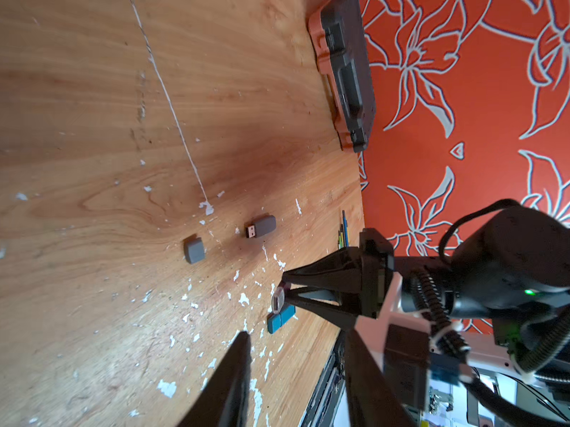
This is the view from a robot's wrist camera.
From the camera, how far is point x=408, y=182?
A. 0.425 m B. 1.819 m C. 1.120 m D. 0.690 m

D

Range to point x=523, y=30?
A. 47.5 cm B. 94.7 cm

A

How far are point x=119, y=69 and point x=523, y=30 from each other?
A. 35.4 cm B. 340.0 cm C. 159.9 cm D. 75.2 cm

D

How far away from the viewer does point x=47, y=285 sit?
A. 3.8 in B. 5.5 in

B

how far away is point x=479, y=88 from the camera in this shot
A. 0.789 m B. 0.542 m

B

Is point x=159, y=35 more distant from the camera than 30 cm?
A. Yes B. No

B

